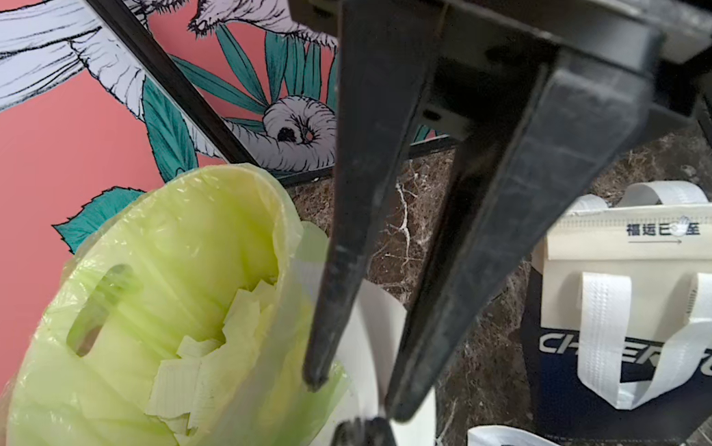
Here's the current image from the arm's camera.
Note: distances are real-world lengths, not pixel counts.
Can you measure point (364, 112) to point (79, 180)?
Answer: about 667 millimetres
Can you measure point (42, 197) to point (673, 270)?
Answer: about 665 millimetres
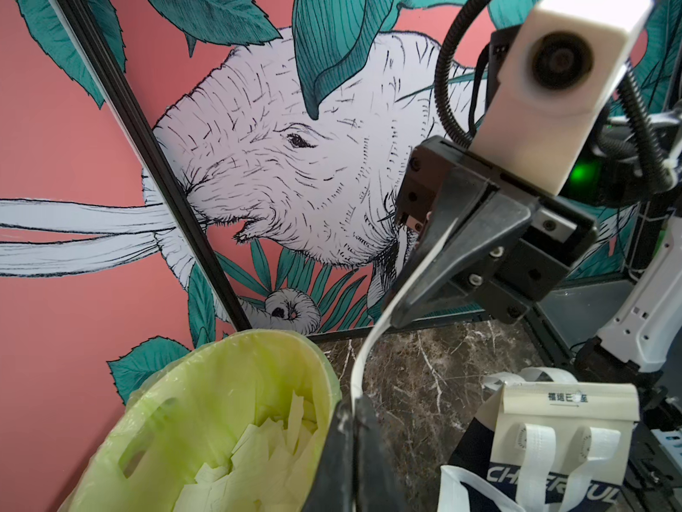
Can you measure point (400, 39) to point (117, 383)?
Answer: about 738 millimetres
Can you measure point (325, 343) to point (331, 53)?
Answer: about 617 millimetres
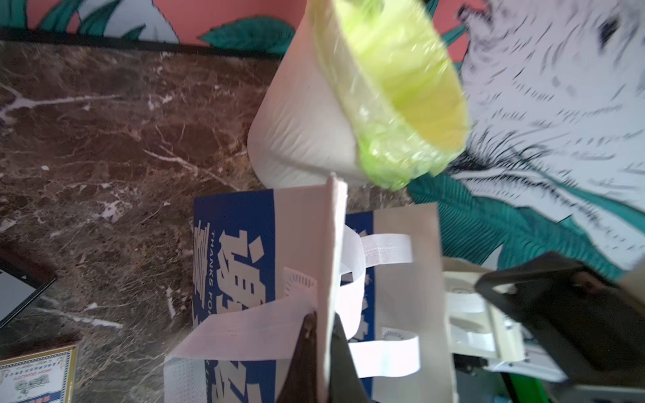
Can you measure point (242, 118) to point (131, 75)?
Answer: about 181 millimetres
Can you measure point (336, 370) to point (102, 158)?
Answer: about 411 millimetres
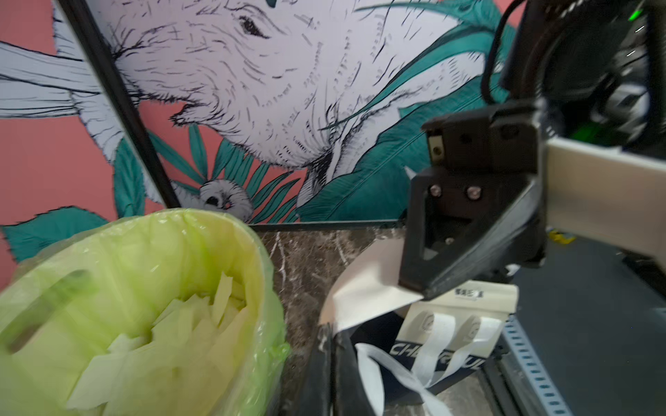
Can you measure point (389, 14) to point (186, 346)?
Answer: about 641 millimetres
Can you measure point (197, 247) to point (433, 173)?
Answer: about 334 millimetres
